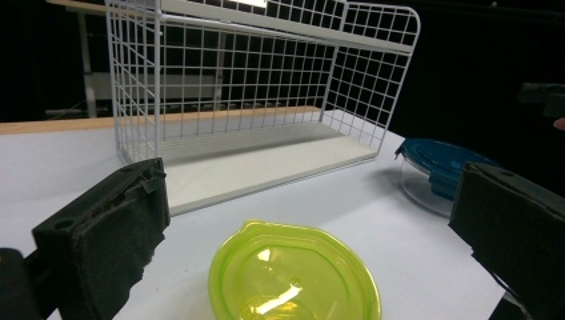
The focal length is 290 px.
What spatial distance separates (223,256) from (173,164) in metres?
0.207

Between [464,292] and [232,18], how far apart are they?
329 millimetres

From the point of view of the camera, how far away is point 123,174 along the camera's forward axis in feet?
0.249

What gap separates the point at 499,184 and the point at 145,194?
3.63 inches

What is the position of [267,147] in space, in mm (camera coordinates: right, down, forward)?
(-22, -19, 457)

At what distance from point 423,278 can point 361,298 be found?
139 mm

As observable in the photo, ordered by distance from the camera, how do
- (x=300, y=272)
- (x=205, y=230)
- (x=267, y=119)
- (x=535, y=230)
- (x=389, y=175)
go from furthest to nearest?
1. (x=267, y=119)
2. (x=389, y=175)
3. (x=205, y=230)
4. (x=300, y=272)
5. (x=535, y=230)

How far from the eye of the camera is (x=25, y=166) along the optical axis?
0.327m

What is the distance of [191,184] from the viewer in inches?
12.93

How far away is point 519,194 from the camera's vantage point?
6.9 centimetres

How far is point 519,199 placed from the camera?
6.8 cm

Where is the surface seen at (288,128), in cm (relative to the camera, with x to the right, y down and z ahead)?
(1.4, -5.9, 55.5)

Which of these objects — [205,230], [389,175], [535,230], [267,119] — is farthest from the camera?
[267,119]

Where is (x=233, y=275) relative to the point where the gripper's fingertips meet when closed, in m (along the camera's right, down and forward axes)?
(-0.039, 0.063, 0.060)

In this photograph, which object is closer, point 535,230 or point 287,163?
point 535,230

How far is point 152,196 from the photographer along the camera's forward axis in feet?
0.261

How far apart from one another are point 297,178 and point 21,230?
29.5 centimetres

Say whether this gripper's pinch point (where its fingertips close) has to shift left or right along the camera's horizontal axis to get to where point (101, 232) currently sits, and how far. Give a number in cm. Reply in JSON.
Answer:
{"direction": "left", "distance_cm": 4.8}

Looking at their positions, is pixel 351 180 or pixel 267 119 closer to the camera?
pixel 351 180

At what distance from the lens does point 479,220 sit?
3.10 inches

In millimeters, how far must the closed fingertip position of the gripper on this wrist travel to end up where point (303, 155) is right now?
347

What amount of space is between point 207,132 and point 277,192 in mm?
192

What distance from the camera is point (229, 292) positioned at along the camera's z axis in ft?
0.529

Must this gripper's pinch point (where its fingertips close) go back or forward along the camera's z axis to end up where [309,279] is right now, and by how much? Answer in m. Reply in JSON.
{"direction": "forward", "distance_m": 0.074}

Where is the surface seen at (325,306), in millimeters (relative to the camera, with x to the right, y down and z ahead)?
(27, 87, 170)

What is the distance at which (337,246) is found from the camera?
0.209m

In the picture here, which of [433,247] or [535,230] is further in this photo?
[433,247]
